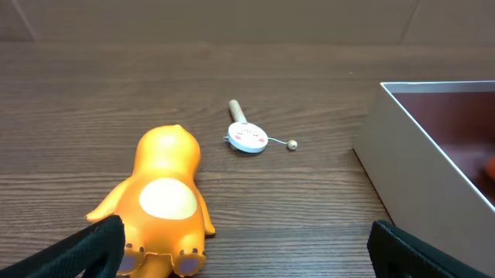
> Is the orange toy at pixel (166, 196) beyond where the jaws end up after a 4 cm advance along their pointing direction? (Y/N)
Y
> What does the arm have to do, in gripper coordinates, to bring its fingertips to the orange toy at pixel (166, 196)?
Left 5.5 cm, then down 3.8 cm, then forward 6.5 cm
